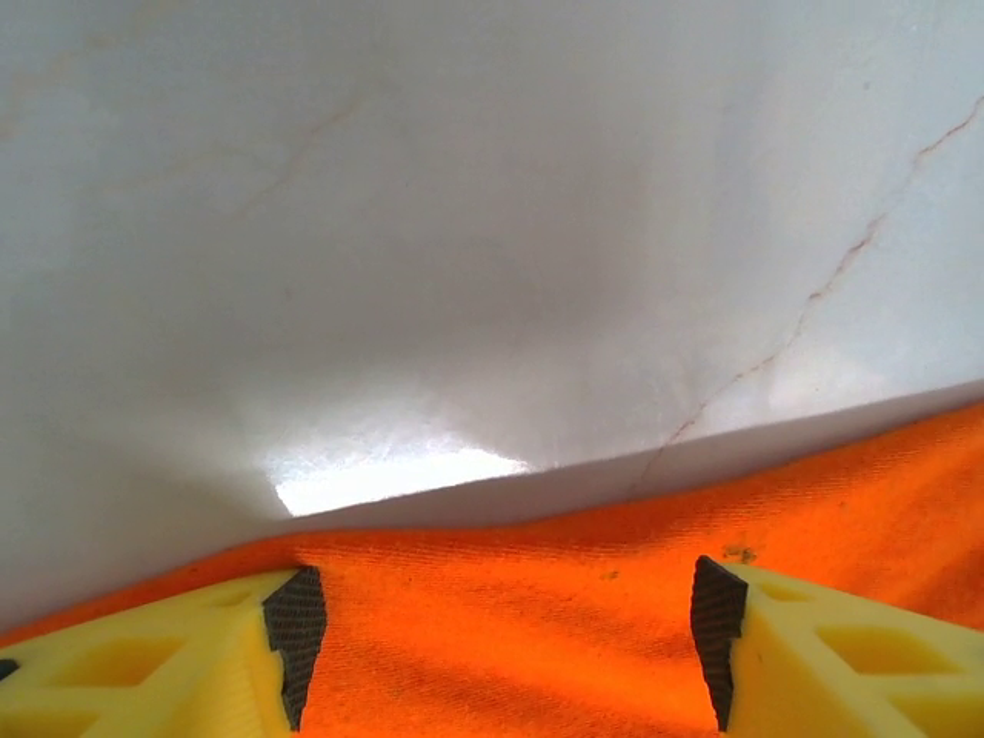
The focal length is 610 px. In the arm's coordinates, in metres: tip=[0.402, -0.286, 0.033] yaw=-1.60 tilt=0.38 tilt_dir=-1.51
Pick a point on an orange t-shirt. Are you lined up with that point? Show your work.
Orange t-shirt: pixel (615, 615)
Spot straight below the gripper: (490, 570)
Gap right in the picture ≈ 0.025 m
Gap up in the picture ≈ -0.020 m
Picture right, in the arm's axes = (cos(yaw), sin(yaw)) = (cos(-1.60), sin(-1.60)) = (-0.029, -1.000)
Picture up, in the arm's axes = (-sin(yaw), cos(yaw)) = (1.000, -0.029)
Move = gap right × picture right + gap up × picture up = 0.025 × (-0.029, -1.000) + (-0.020) × (1.000, -0.029) = (-0.021, -0.024) m
New position = tip + move = (0.402, -0.286) + (-0.021, -0.024) = (0.381, -0.310) m
Length of the move = √((-0.021)² + (-0.024)²) = 0.032 m
Lined up (within 0.02 m)? 0.032 ≥ 0.02, so no
